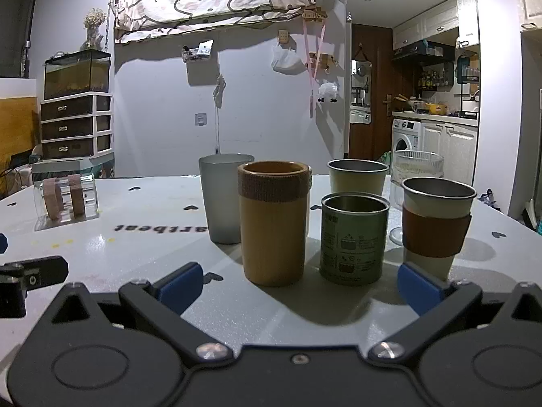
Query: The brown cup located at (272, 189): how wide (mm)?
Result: 64 mm
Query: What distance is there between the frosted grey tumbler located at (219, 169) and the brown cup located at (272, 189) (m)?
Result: 0.123 m
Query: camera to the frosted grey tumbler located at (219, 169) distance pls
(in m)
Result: 0.362 m
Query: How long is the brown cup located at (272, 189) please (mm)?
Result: 131 mm
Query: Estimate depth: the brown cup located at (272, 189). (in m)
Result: 0.270 m
